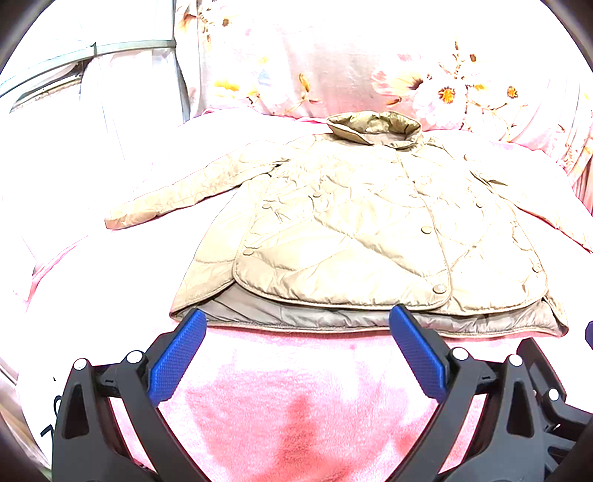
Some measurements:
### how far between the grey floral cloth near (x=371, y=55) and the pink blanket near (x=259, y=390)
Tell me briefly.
Estimated: 76.9 centimetres.

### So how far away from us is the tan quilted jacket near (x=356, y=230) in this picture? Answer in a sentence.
The tan quilted jacket near (x=356, y=230) sits about 25.4 centimetres away.

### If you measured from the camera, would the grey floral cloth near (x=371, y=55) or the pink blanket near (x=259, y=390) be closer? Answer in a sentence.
Pretty sure it's the pink blanket.

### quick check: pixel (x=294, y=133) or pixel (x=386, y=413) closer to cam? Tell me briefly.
Should be pixel (x=386, y=413).

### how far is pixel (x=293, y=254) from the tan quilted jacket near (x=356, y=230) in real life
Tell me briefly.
Estimated: 7.8 centimetres.

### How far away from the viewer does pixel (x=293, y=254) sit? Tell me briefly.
23.3 centimetres, roughly.

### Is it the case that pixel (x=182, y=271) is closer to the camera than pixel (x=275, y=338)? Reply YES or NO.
NO

